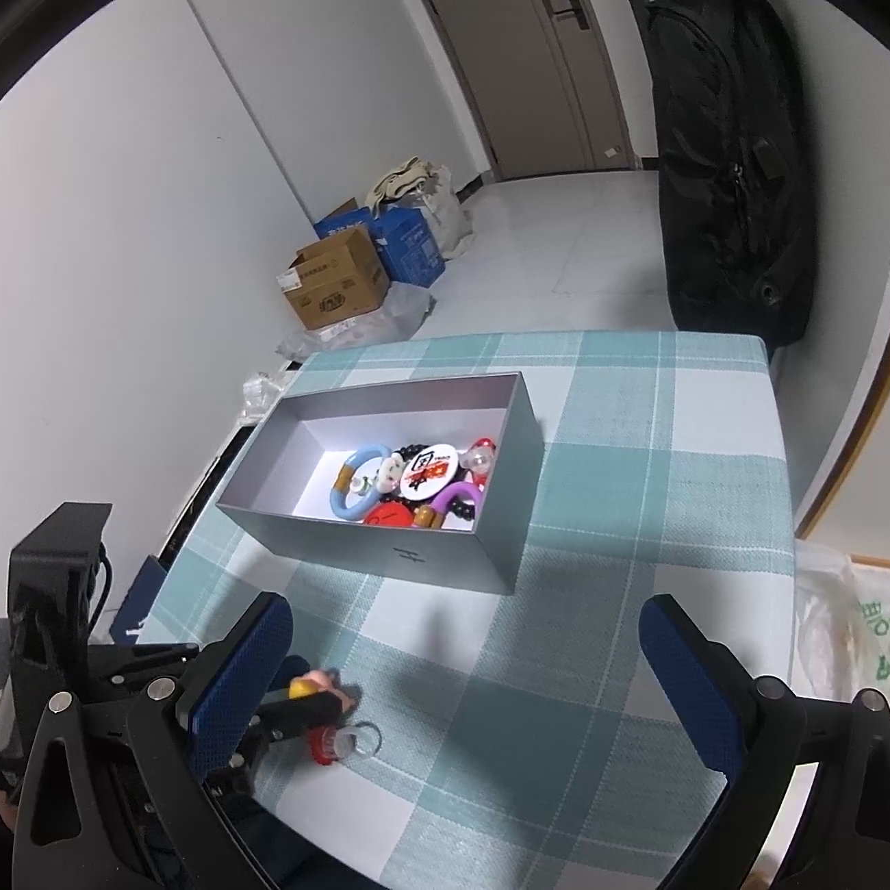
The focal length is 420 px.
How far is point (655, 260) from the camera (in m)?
1.107
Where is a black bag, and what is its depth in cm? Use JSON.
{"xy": [736, 183], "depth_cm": 23.9}
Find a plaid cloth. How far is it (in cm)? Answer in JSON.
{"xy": [534, 761], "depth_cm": 15.1}
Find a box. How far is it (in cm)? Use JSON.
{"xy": [276, 496], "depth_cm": 28.1}
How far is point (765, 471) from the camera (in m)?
0.192
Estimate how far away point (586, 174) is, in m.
1.820
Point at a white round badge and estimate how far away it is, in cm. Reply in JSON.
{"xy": [435, 465], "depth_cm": 25.5}
